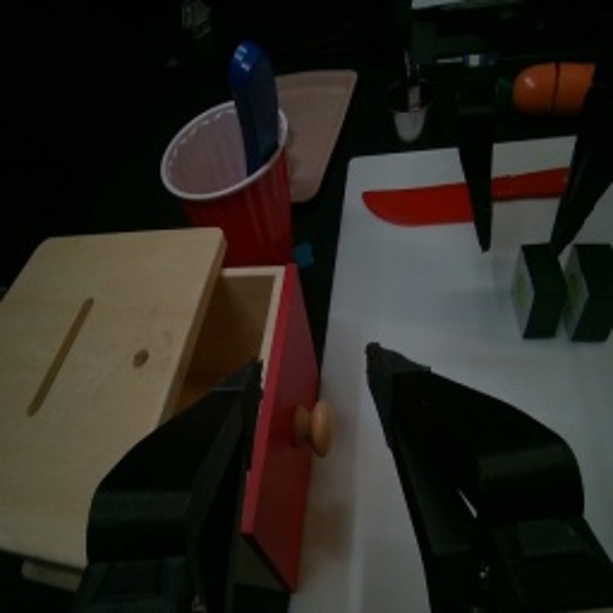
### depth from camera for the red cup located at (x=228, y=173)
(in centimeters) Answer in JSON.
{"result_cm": 31.4}

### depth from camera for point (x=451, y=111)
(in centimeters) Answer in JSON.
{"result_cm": 39.8}

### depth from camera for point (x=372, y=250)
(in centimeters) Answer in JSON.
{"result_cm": 32.1}

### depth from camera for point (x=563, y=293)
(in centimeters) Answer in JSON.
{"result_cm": 21.9}

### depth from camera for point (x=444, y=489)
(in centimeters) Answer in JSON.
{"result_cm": 11.0}

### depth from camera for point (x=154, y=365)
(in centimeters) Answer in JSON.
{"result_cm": 17.8}

